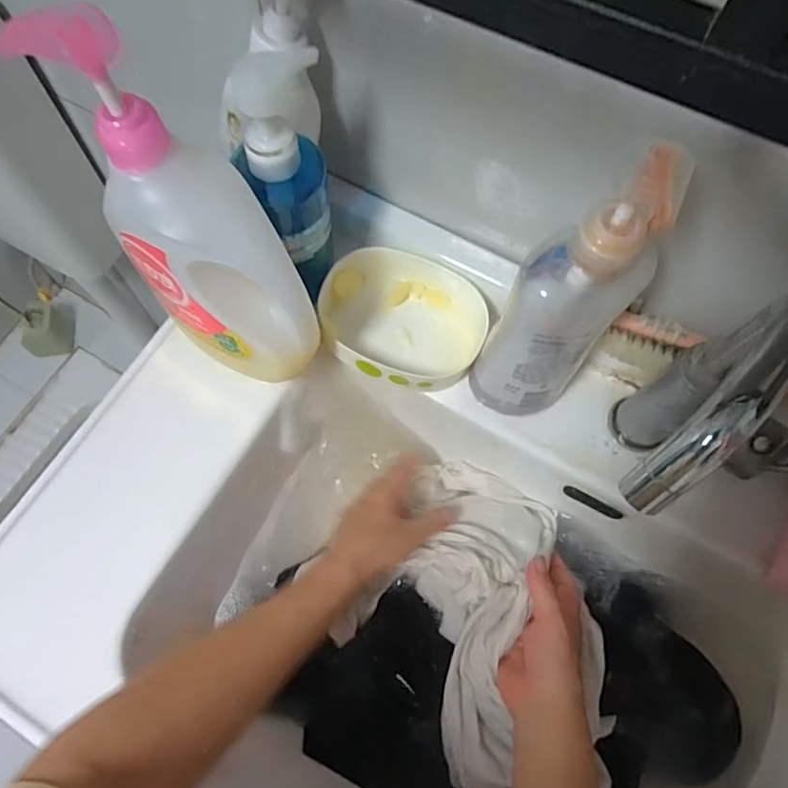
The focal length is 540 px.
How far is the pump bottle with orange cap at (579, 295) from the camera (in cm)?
36.1
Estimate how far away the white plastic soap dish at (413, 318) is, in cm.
45.6
